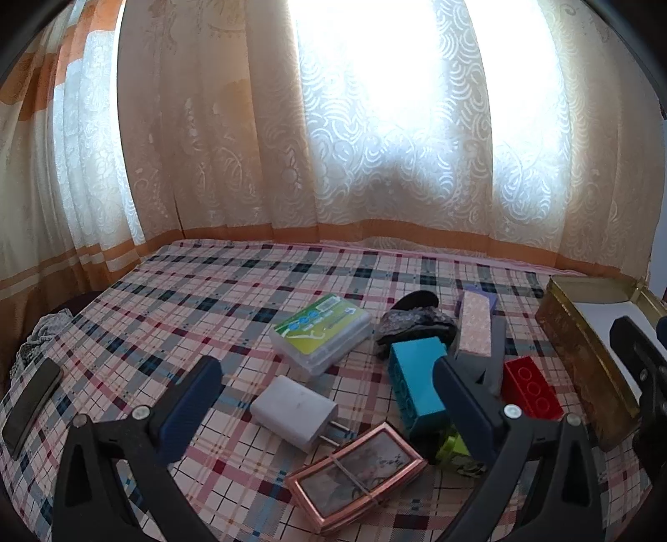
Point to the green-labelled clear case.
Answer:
(321, 334)

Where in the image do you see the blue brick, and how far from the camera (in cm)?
[415, 382], 14.8 cm

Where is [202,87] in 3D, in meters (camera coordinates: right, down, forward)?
(-0.210, -0.337, 0.298)

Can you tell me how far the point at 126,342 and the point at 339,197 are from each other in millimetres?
352

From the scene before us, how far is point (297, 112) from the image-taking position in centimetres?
29.2

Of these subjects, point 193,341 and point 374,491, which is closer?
point 374,491

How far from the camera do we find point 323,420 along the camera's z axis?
0.141 m

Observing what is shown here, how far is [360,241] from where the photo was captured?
1.328 feet

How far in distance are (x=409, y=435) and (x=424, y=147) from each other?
344mm

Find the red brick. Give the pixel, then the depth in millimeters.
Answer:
(530, 394), 128 millimeters

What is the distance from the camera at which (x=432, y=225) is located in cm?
35.7

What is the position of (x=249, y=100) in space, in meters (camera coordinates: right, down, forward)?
(-0.118, -0.287, 0.307)

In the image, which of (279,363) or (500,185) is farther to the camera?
(500,185)

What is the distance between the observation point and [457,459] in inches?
4.10

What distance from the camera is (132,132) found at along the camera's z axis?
34.0 cm

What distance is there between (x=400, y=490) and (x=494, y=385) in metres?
0.094

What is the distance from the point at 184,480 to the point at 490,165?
462 mm

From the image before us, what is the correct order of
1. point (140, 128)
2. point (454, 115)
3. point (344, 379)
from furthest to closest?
point (140, 128)
point (454, 115)
point (344, 379)

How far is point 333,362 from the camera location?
196mm

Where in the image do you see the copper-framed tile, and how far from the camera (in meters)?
(357, 475), 0.110 meters

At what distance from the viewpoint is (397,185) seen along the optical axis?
1.191 ft

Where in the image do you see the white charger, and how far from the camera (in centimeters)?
(294, 411), 14.7 centimeters
